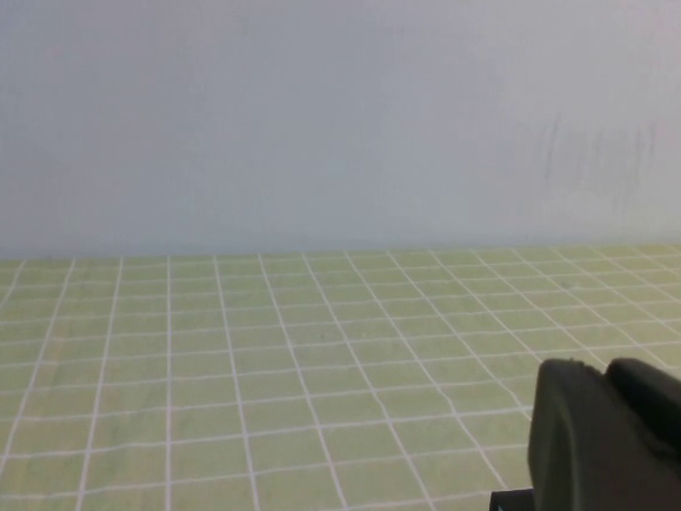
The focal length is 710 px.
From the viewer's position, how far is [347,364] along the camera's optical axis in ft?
1.777

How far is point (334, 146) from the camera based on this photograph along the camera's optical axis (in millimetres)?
726

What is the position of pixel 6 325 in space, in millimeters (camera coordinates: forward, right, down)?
(573, -271, 57)

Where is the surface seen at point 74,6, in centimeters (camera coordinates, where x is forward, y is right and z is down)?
(62.0, -23.1, -21.7)

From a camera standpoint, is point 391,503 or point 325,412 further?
point 325,412

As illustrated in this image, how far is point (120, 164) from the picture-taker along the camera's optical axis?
27.02 inches

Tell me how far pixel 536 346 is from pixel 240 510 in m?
0.299

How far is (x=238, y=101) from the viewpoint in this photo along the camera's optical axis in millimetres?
686

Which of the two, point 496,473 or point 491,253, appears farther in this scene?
point 491,253

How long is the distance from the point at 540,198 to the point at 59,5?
0.525 meters

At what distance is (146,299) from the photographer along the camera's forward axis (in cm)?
63.1

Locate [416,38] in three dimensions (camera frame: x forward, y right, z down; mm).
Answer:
(700, 74, -212)

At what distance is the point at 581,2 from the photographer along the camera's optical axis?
72.3cm

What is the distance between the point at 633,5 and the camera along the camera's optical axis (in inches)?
29.00

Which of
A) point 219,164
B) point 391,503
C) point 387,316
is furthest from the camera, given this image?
point 219,164

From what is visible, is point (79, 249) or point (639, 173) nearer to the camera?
point (79, 249)

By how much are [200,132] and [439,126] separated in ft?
0.802

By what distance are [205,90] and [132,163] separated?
0.331 feet

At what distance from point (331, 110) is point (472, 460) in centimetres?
39.4

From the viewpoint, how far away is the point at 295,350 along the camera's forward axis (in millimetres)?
557

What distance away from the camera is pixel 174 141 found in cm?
68.9

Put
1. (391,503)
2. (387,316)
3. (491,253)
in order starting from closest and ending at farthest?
1. (391,503)
2. (387,316)
3. (491,253)

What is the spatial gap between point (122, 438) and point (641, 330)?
44.3 cm
